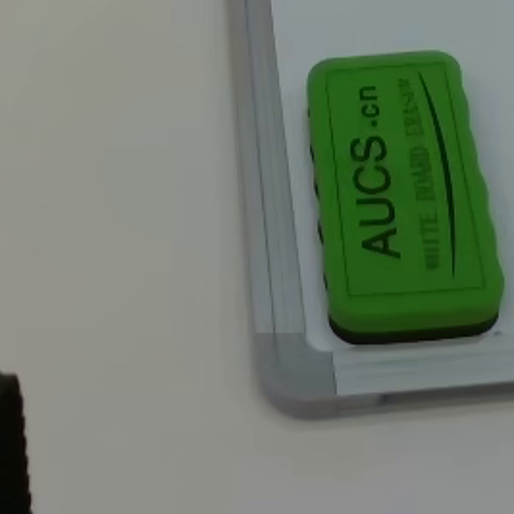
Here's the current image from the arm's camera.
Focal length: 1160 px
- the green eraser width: 5.9 centimetres
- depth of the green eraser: 40.1 centimetres
